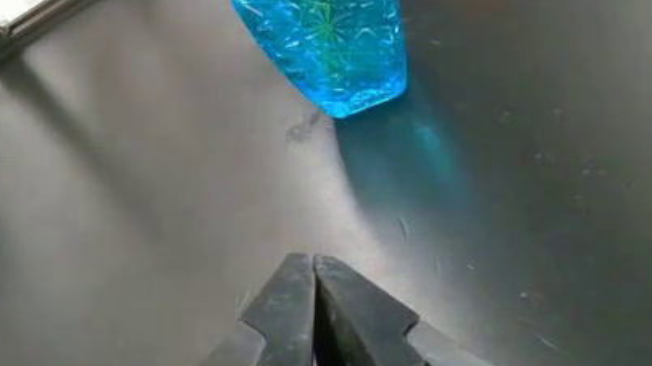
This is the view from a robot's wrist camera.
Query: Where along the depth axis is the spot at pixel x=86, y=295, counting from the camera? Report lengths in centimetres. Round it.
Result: Maybe 27 centimetres.
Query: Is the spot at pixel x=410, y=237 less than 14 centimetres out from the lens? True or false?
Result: False
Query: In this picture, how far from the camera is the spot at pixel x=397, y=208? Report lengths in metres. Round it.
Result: 0.23 metres.
